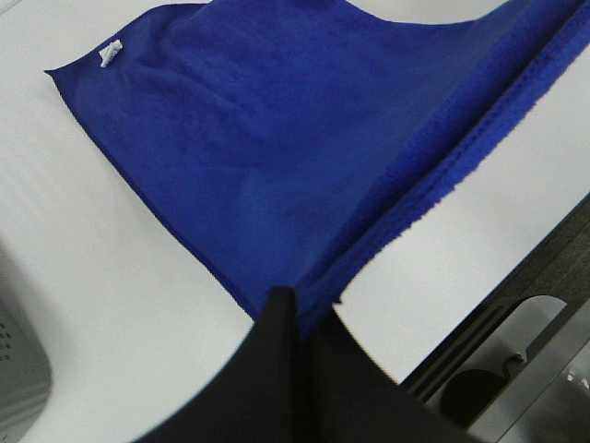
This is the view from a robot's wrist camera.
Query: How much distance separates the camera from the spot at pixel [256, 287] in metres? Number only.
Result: 0.420
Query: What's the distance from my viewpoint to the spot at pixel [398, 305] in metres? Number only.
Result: 0.439
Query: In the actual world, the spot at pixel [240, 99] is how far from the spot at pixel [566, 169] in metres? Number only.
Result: 0.343
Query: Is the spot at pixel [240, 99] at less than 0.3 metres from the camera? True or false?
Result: false
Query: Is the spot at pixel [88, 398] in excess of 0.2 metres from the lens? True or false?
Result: true
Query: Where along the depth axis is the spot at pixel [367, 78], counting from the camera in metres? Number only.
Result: 0.480
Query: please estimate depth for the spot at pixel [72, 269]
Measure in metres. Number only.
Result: 0.445
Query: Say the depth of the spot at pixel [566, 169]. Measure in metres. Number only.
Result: 0.469
